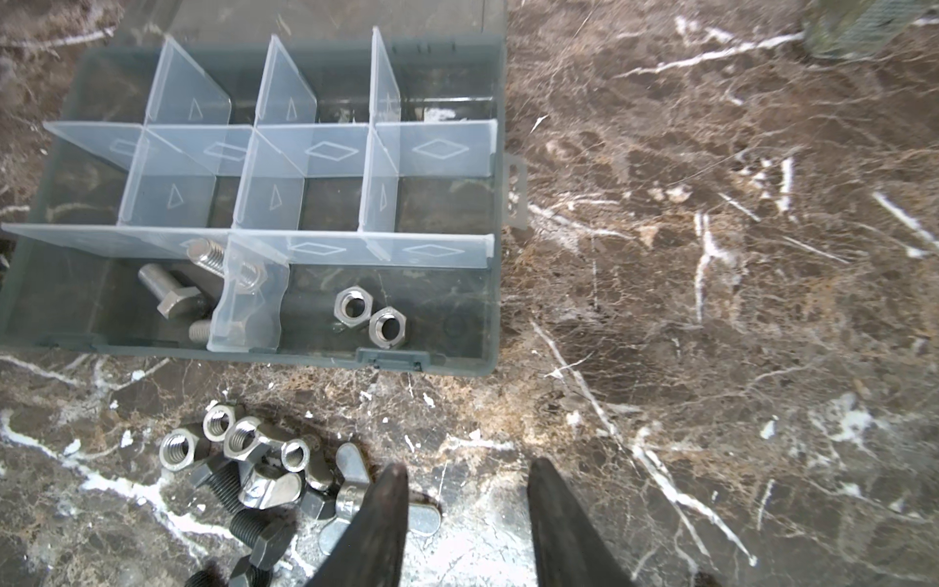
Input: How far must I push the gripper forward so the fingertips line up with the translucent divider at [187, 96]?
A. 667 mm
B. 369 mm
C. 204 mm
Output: C.
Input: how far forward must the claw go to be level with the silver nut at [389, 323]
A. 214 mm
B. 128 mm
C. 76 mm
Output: B.
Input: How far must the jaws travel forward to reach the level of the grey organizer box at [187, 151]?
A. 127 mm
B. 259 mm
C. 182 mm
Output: C.
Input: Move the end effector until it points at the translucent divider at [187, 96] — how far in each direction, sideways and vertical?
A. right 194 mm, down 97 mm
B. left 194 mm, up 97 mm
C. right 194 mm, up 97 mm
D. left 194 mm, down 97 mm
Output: B.
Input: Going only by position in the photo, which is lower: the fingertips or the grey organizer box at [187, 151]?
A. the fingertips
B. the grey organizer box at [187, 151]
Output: A.
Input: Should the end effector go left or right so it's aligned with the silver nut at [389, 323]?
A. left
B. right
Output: A.
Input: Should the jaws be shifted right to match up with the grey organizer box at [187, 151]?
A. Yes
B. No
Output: B.
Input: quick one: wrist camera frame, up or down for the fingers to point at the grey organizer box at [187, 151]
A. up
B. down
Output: A.
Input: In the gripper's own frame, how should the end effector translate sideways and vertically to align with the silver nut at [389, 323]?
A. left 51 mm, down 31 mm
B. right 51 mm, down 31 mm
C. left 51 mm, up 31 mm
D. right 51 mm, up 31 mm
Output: A.
